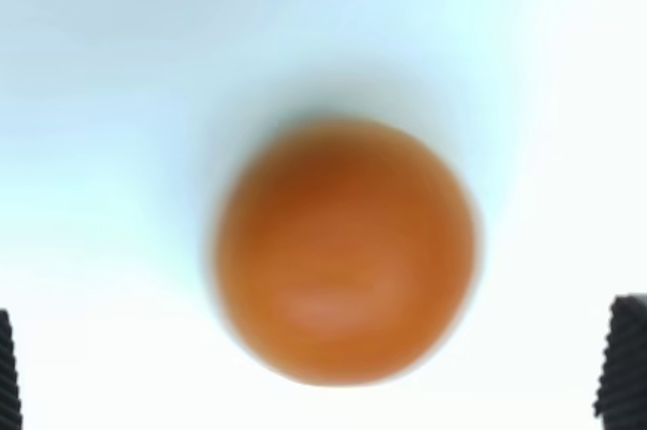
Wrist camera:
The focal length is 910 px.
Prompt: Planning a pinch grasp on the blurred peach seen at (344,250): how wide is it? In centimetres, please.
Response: Roughly 6.5 cm

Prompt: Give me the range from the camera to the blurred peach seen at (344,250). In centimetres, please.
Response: Roughly 22.0 cm

